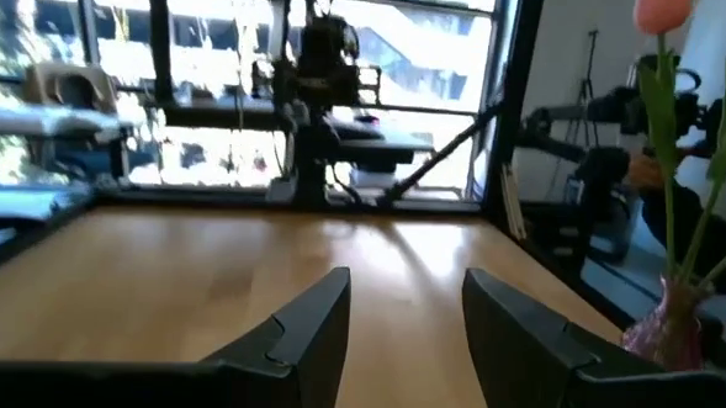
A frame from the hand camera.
depth to the point at (345, 284) = 9.0 centimeters
farther of the point at (84, 53) and the point at (365, 266) = The point at (84, 53)
the point at (100, 100) depth from viewpoint = 285.8 centimeters
the point at (263, 259) vs the point at (279, 296) nearer = The point at (279, 296)
distance from camera to the point at (42, 86) = 257.9 centimeters
3D distance between the point at (84, 53) and the point at (42, 86) = 46.6 centimeters
